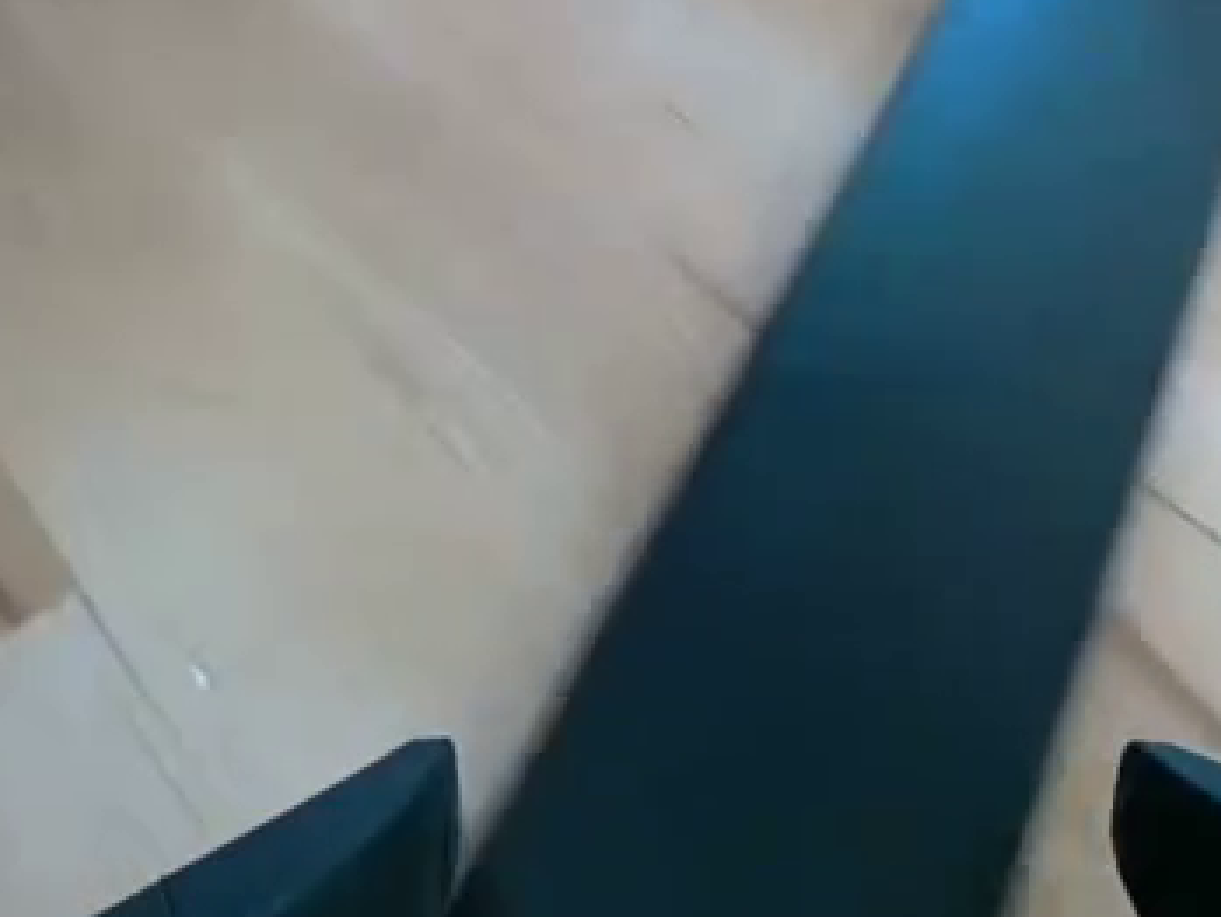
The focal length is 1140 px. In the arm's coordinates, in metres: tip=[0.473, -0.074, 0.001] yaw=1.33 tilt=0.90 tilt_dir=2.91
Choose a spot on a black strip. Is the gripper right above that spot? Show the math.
Black strip: at (743, 876)
Going straight down, the gripper lands at: (794, 830)
Offset right in the picture ≈ -0.005 m
Offset up in the picture ≈ -0.004 m
Picture right, in the arm's axes = (cos(yaw), sin(yaw)) = (cos(1.33), sin(1.33)) = (0.238, 0.971)
Picture up, in the arm's axes = (-sin(yaw), cos(yaw)) = (-0.971, 0.238)
Move = offset right * picture right + offset up * picture up = -0.005 * (0.238, 0.971) + (-0.004) * (-0.971, 0.238) = (0.003, -0.006) m
Goal = tip + move = (0.473, -0.074) + (0.003, -0.006) = (0.476, -0.080) m
Length of the move = sqrt(0.003^2 + (-0.006)^2) = 0.007 m
Lined up (within 0.02 m)? 0.007 < 0.02, so yes
